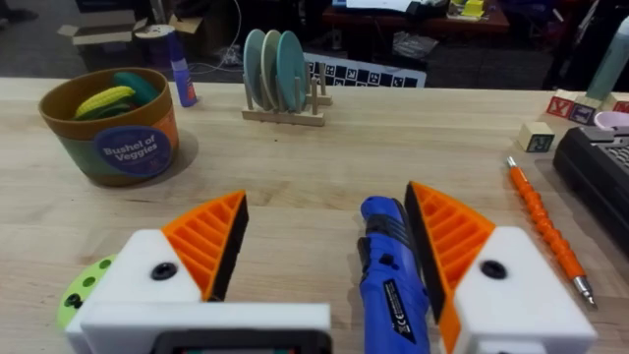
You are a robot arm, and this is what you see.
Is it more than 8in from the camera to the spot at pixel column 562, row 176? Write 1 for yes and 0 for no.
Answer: 1
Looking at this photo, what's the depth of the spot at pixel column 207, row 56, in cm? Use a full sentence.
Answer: The estimated depth of the spot at pixel column 207, row 56 from the camera is 318.4cm.
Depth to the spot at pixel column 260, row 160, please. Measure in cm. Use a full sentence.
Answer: Looking through the camera, the spot at pixel column 260, row 160 is about 47.6cm away.
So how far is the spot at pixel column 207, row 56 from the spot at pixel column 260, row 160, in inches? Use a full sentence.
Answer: distance from the spot at pixel column 207, row 56 to the spot at pixel column 260, row 160 is roughly 119.2in
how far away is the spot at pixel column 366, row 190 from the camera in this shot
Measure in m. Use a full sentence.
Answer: The depth of the spot at pixel column 366, row 190 is 0.429m.
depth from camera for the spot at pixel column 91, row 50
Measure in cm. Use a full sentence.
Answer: The camera is separated from the spot at pixel column 91, row 50 by 288.2cm.
